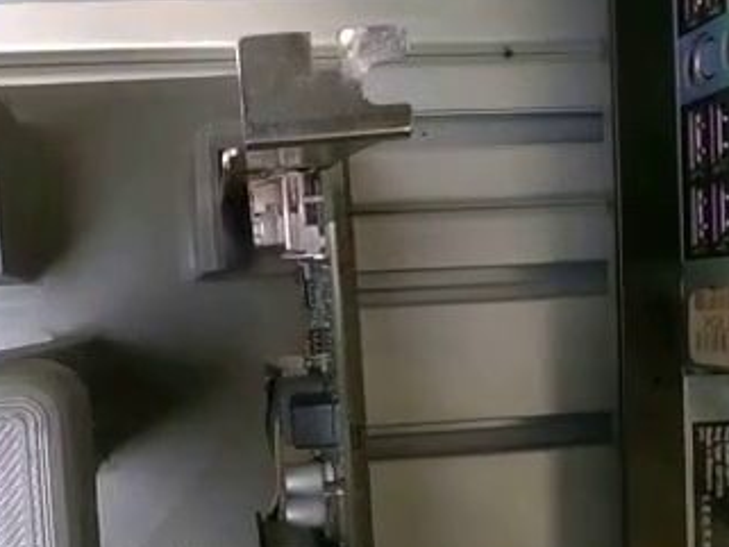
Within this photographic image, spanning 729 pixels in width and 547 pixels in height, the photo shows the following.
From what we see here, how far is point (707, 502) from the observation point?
0.225 meters

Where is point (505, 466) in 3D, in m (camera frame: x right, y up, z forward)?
(0.035, -0.050, 0.232)

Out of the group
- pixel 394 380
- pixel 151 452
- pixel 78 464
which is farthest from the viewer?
pixel 394 380

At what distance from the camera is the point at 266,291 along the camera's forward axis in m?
0.214

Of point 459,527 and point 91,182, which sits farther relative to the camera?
point 459,527

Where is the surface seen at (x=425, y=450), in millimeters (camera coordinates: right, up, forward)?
(15, -45, 228)

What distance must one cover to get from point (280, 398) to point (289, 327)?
5.5cm

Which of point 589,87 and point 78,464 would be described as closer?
point 78,464

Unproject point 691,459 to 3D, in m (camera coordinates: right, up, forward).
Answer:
(0.079, -0.046, 0.225)

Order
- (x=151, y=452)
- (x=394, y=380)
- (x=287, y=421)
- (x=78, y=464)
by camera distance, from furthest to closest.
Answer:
(x=394, y=380), (x=151, y=452), (x=287, y=421), (x=78, y=464)

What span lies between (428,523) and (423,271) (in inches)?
2.52

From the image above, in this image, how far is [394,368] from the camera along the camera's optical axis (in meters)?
0.228

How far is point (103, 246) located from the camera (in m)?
0.206

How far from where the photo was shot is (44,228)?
0.204 metres

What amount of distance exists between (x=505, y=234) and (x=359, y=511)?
0.107 m

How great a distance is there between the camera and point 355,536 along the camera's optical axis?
145mm

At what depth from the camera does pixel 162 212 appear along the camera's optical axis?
210mm

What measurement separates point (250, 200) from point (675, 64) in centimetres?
12.0

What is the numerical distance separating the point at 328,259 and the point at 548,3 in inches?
5.02

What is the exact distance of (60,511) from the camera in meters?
0.073

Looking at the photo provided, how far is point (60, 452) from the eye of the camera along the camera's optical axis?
0.073m

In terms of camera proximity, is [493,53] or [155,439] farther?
[493,53]

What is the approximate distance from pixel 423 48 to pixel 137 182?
0.264 feet
